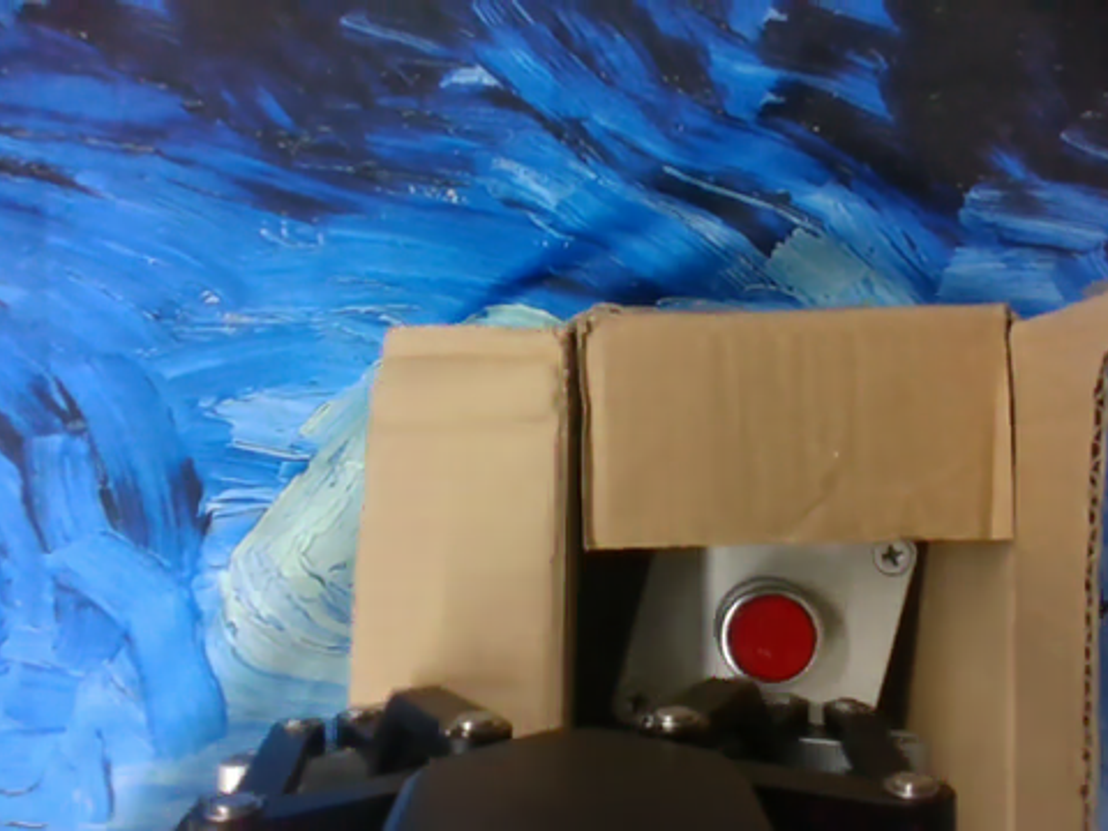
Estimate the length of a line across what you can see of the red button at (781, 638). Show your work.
Physical span ≈ 2.4 cm
Edges: (728, 638), (815, 638)
Span in pixels = 815 − 728 = 87 px
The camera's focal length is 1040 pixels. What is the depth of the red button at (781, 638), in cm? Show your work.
Depth = focal length × physical span / span in pixels = 1040 × 2.4 / 87 = 28.7 cm
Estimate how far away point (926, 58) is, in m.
0.391
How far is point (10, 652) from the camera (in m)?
0.374
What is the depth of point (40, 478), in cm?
37.7
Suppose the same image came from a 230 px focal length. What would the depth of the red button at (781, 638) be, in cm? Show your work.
Depth = focal length × physical span / span in pixels = 230 × 2.4 / 87 = 6.3 cm
